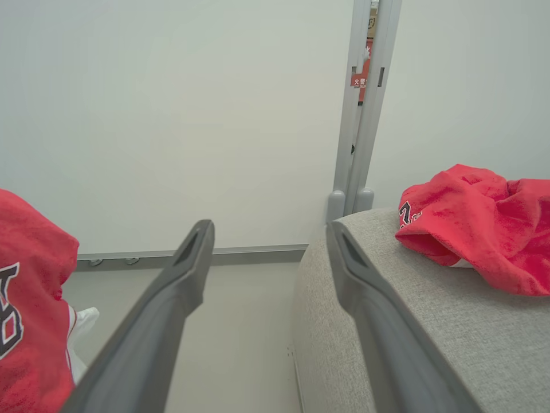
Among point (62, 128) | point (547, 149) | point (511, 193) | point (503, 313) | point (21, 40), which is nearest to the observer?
point (503, 313)

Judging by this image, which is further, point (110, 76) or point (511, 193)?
point (110, 76)

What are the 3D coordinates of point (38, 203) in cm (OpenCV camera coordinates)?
(-58.6, -0.8, 65.2)

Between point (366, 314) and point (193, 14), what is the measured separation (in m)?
0.591

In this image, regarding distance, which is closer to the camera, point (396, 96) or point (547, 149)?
point (396, 96)

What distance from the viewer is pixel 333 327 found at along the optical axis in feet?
0.957

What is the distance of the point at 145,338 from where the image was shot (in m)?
0.062

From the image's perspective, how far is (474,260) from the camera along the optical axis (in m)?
0.231

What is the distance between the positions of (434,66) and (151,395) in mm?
699

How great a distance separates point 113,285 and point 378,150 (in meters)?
0.778

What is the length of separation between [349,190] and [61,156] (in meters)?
0.672

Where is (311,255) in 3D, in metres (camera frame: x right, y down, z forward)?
(0.052, 0.071, 0.404)

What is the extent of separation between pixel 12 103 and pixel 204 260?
0.719m

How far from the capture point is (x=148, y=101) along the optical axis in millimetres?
568

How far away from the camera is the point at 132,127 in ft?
1.928

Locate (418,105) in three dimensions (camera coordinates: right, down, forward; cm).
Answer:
(30.0, -21.1, 61.4)

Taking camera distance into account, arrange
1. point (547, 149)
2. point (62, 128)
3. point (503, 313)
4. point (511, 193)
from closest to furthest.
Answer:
point (503, 313) < point (511, 193) < point (62, 128) < point (547, 149)

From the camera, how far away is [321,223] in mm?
739

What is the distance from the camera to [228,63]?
0.549 m

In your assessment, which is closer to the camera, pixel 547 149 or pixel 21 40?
pixel 21 40

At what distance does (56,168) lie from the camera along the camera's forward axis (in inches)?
24.23

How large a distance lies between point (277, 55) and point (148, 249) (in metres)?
0.568

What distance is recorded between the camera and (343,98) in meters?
0.598
